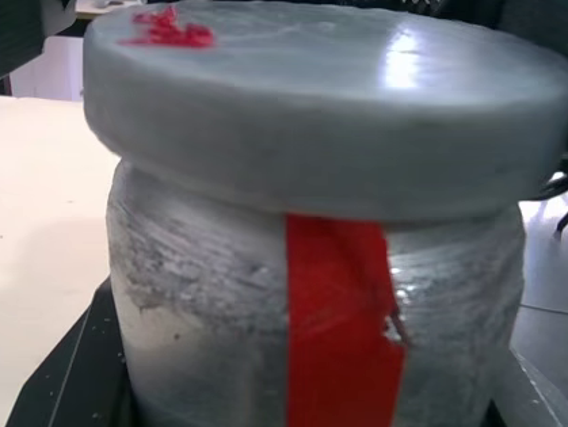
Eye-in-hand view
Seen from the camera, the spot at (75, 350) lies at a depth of 6.2 centimetres.
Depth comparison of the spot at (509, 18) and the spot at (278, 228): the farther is the spot at (509, 18).
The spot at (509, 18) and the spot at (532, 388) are 4.8 centimetres apart.
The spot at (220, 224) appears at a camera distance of 5.4 centimetres.
